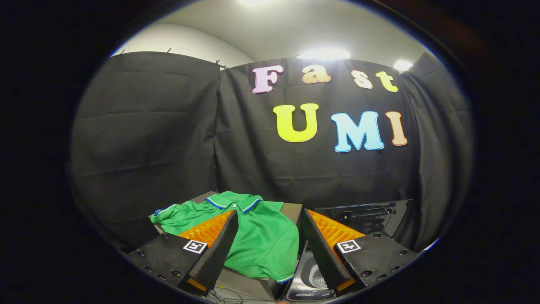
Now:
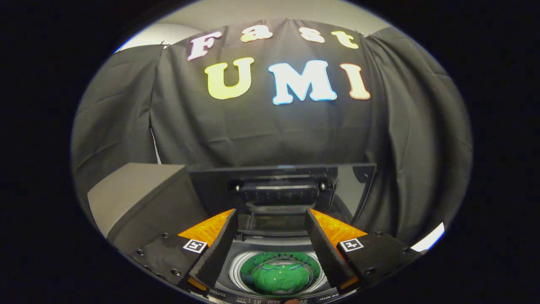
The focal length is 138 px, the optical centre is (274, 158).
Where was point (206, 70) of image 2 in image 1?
[274, 109]
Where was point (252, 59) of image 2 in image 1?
[317, 105]
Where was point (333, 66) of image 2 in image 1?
[381, 115]
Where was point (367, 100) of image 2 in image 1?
[404, 145]
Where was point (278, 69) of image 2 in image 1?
[339, 119]
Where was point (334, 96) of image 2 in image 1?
[382, 146]
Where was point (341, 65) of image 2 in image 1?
[387, 113]
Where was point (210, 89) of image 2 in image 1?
[280, 131]
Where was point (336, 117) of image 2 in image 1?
[381, 163]
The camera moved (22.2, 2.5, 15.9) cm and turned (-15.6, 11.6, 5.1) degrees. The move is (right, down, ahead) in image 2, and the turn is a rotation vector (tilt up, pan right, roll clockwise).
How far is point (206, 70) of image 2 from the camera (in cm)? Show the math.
In image 1: (274, 109)
Lens distortion: too large to triangulate
Estimated depth ~ 65.8 cm
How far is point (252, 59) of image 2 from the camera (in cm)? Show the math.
In image 1: (317, 105)
Lens distortion: too large to triangulate
Estimated depth ~ 63.6 cm
